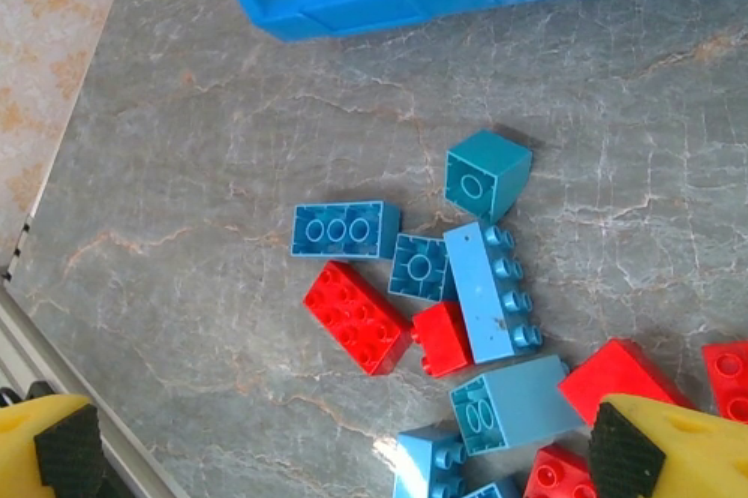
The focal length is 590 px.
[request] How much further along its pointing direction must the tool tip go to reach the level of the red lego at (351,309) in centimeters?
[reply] 19.9 cm
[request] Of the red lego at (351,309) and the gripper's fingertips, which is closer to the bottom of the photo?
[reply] the gripper's fingertips
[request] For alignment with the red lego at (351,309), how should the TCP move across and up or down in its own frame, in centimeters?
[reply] right 0.5 cm, down 12.5 cm
